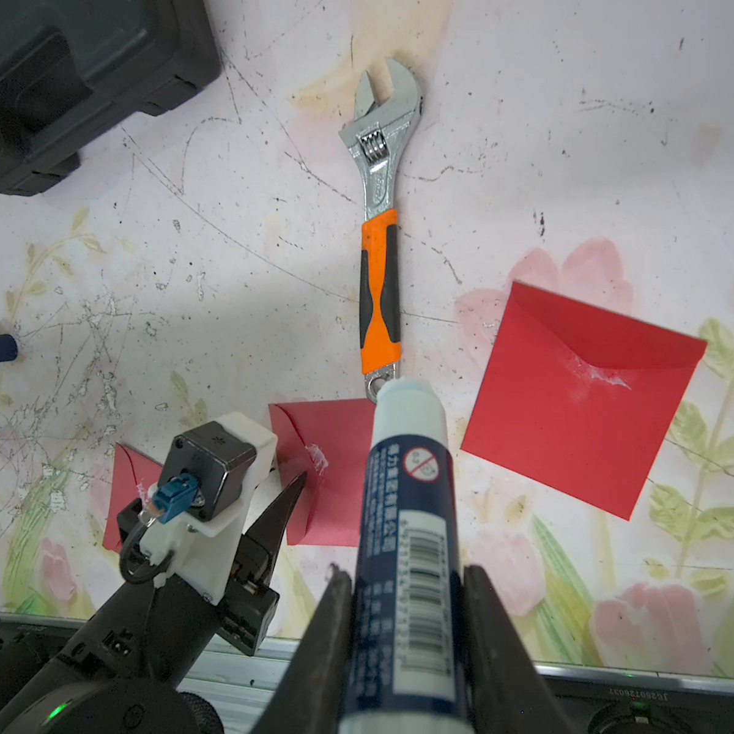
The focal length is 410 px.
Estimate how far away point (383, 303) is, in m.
0.27
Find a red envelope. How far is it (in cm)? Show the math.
Pixel: (588, 375)
Edges: (554, 487), (610, 312)
Size in the image = sqrt((610 - 554)^2 + (487 - 312)^2) = 184 px
True size: about 10.8 cm
Depth = focal length * true size / size in the image = 410 * 10.8 / 184 = 24.1 cm
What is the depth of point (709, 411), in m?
0.23
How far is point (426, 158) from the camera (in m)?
0.26
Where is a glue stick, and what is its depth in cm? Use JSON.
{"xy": [404, 684], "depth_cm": 6.4}
